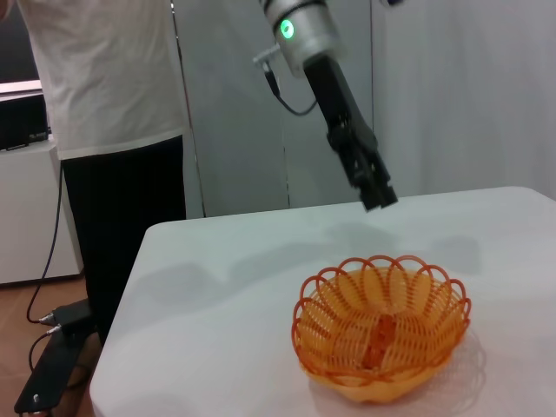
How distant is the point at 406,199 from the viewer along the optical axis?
81.5 cm

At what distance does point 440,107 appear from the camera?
1.363 m

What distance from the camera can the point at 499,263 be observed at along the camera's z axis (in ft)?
1.974

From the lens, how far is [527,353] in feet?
1.471

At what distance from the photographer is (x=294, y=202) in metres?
2.084

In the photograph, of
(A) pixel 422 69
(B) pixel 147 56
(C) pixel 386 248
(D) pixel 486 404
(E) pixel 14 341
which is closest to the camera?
(D) pixel 486 404

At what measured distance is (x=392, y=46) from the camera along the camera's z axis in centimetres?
165.3

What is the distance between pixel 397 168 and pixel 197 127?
753mm

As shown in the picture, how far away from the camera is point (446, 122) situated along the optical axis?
4.399 feet

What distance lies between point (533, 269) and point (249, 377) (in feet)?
1.138

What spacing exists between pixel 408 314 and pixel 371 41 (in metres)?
1.542

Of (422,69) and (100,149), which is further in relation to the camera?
(422,69)

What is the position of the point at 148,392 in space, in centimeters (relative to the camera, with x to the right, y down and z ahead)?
(-10.7, 14.5, 42.0)

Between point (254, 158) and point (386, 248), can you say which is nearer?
point (386, 248)

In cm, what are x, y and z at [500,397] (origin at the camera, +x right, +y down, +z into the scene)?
(16.3, 14.1, 39.9)

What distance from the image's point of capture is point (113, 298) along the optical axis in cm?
135.1

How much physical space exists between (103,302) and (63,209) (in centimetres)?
87.8

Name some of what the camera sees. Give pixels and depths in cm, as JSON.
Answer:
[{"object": "white shirt", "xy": [103, 79], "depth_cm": 106.6}]
